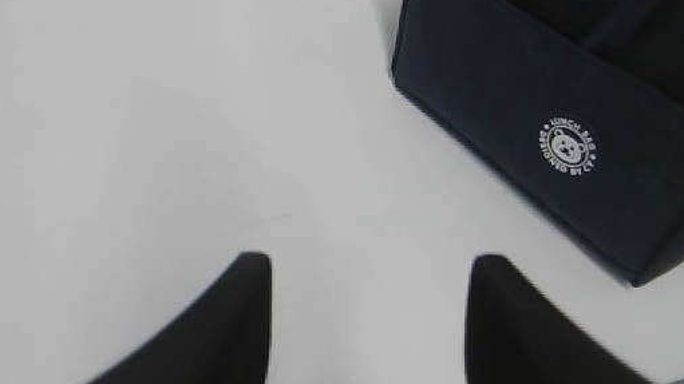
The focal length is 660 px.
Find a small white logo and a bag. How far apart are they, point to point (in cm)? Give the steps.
Small white logo: pixel (568, 146), depth ≈ 35.3 cm
Bag: pixel (592, 28), depth ≈ 31.4 cm
Gap in the image plane ≈ 5.8 cm
Depth gap = 35.3 − 31.4 = 3.9 cm
Straight-line distance = √(gap in the image plane² + depth gap²) = √(5.8² + 3.9²) = 7.0 cm
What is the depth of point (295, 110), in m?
0.475
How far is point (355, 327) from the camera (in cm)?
36.0
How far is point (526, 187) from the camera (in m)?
0.399
